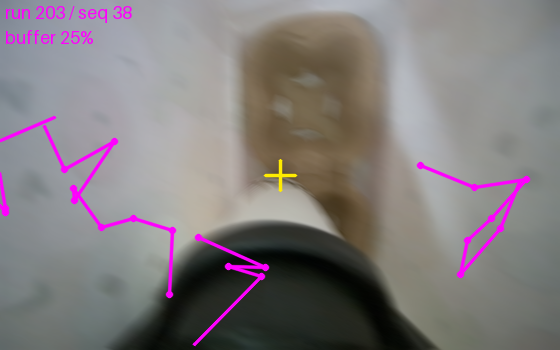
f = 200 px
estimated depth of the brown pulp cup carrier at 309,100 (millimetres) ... 171
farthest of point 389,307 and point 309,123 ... point 309,123
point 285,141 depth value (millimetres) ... 180
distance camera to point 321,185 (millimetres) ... 173
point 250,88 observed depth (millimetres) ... 156
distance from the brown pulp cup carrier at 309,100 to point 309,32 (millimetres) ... 46
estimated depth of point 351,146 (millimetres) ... 158
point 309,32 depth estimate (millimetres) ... 136
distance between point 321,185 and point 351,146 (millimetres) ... 39
